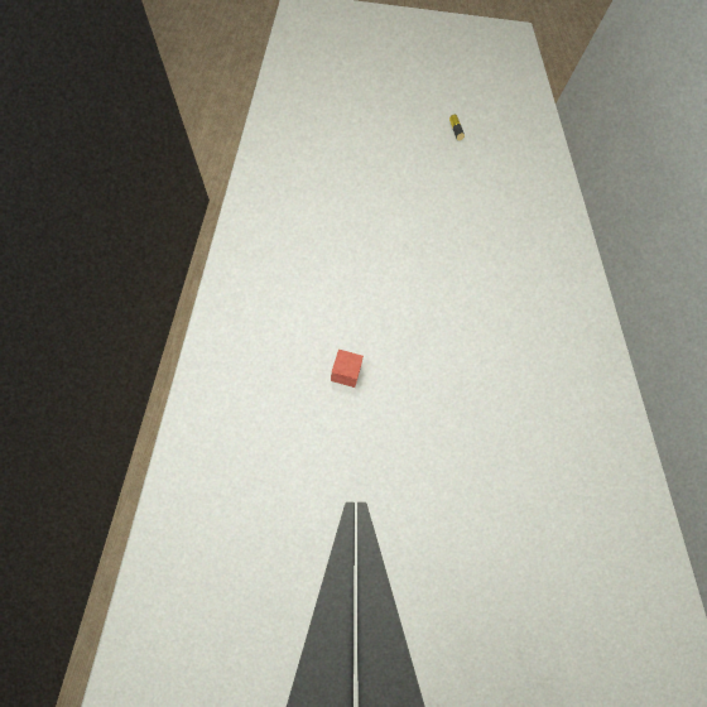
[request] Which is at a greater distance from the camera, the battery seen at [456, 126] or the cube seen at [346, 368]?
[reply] the battery
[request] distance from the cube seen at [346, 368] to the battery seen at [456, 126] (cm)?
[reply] 48.7 cm
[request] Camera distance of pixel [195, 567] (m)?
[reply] 0.339 m
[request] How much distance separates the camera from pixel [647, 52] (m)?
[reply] 0.684 m
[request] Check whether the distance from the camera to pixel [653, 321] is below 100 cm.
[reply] yes
